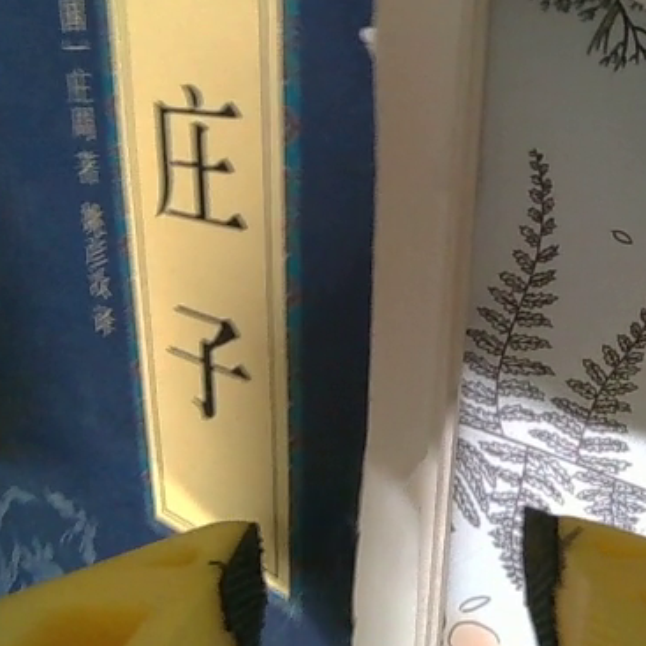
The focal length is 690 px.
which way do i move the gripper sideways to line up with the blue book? left
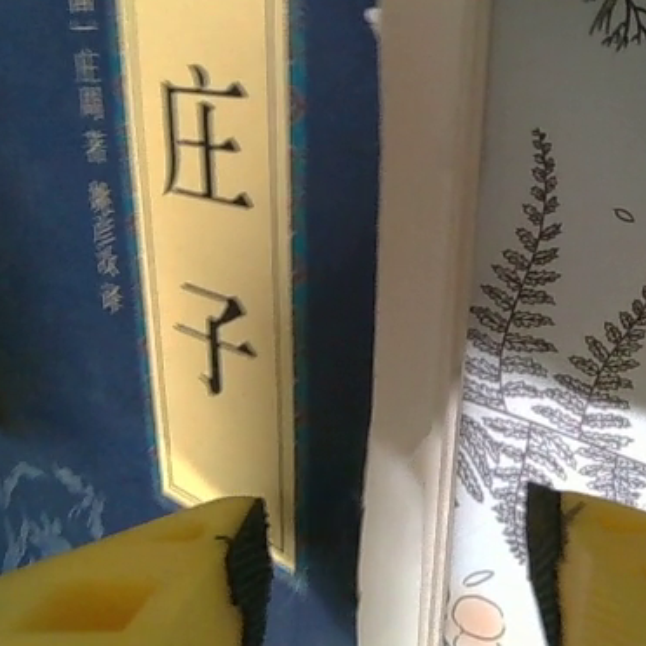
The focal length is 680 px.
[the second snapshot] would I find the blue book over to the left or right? left
